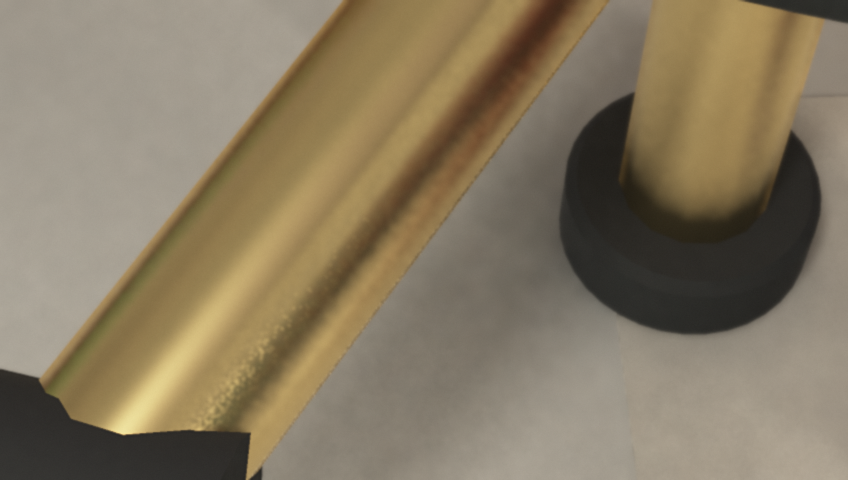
What is the depth value of the point at (621, 357), in mm? -> approximately 702 mm
Roughly how far is the point at (709, 247) from the point at (243, 448) in the actual scene, in mm? -> approximately 286 mm
I need the actual distance from the point at (701, 212) to the point at (684, 30), not the on-screen one. (in mm) -> approximately 92 mm
Judging by depth only, is the point at (243, 448) nearer to the viewer than the point at (557, 262)? True or false? -> true
Tell me how far into the scene the point at (684, 30) sits, measured from the camera. (in mm) -> approximately 596 mm
please estimate depth for the point at (701, 212)
(in mm) -> approximately 668 mm
